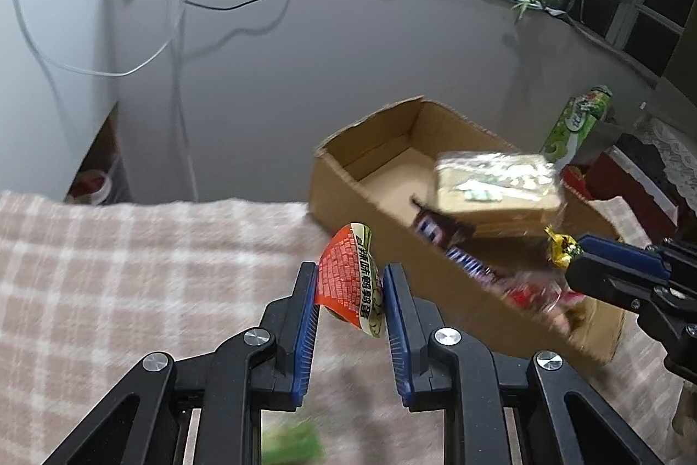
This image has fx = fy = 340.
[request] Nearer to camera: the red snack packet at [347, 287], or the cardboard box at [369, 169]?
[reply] Should be the red snack packet.
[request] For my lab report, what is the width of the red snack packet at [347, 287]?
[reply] Approximately 2.0 cm.
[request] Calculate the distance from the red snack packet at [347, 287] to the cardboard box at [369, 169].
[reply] Close to 22.0 cm.
